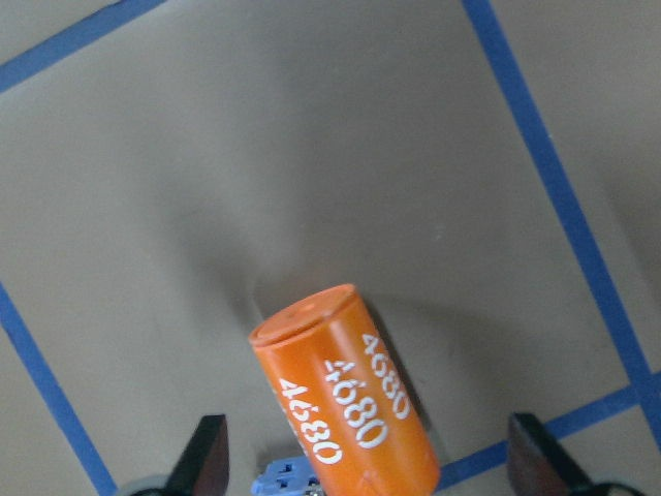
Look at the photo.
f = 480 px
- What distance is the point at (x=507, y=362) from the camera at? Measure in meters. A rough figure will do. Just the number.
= 0.21
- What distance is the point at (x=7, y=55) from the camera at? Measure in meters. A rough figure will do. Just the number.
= 0.20
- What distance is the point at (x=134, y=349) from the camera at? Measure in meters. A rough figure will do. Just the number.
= 0.21
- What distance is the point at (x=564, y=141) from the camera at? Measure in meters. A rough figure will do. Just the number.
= 0.20
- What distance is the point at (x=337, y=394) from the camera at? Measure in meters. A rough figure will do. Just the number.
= 0.16
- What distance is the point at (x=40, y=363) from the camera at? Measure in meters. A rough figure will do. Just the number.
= 0.21
